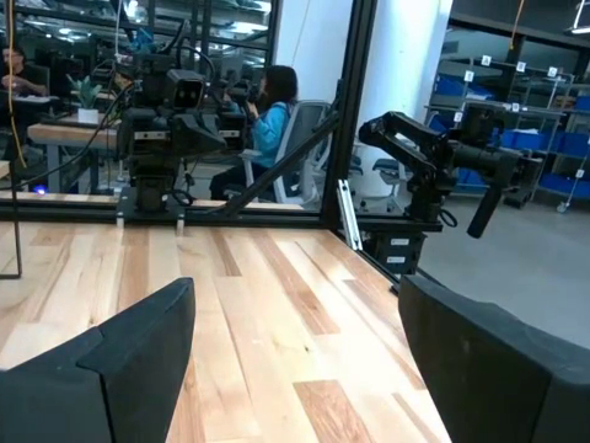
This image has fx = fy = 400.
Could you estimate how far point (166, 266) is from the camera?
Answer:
Maybe 22.3 in.
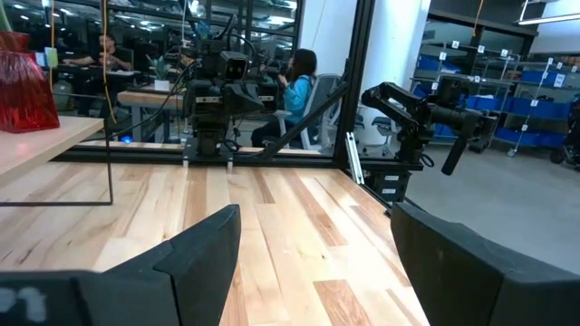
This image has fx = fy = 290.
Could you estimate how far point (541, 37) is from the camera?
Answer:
Maybe 184.9 in.
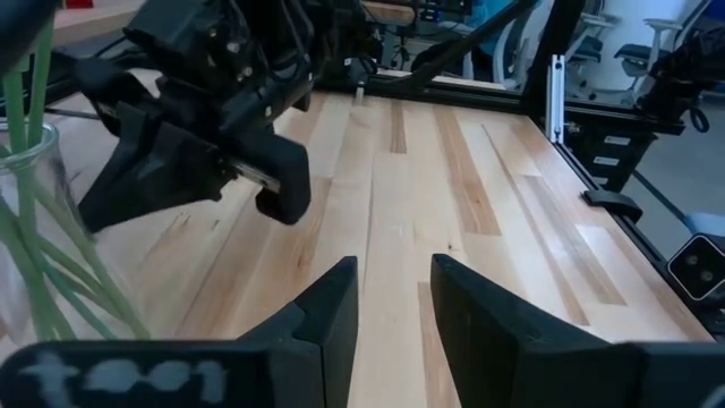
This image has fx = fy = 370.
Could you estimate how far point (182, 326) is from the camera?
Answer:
Maybe 9.5 in.
